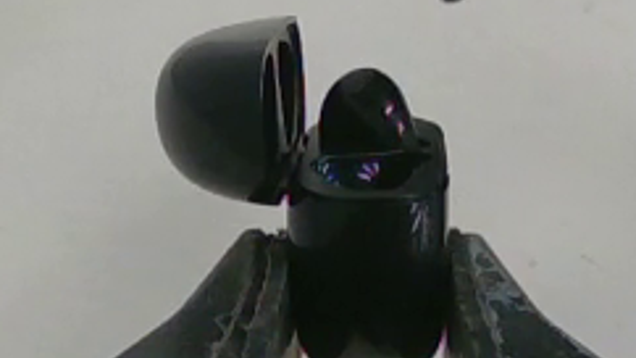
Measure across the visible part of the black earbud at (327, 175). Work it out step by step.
Real size ≈ 4.8 cm
Opposite edges: (225, 29), (441, 338)
Size in pixels = √((441 − 225)² + (338 − 29)²) = 377 px
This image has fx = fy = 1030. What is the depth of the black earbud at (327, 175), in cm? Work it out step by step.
Distance from the camera = focal length × real size / size in pixels = 1030 × 4.8 / 377 = 13.1 cm
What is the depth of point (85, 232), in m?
0.385
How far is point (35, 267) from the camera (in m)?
0.367
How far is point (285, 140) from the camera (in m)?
0.126
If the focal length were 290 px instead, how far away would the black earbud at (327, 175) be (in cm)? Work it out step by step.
Distance from the camera = focal length × real size / size in pixels = 290 × 4.8 / 377 = 3.7 cm
